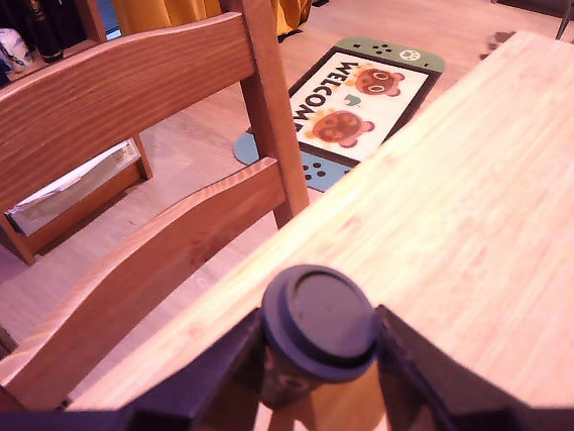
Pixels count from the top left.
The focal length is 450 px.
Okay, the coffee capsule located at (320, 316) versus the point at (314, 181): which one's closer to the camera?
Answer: The coffee capsule located at (320, 316)
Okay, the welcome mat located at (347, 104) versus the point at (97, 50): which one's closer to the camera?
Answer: The point at (97, 50)
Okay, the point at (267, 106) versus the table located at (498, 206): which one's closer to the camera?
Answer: The table located at (498, 206)
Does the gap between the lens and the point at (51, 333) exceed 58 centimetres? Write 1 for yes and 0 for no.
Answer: 0
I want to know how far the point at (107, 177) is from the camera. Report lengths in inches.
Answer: 47.4 inches
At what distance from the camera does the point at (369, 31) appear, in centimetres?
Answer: 189.8 centimetres
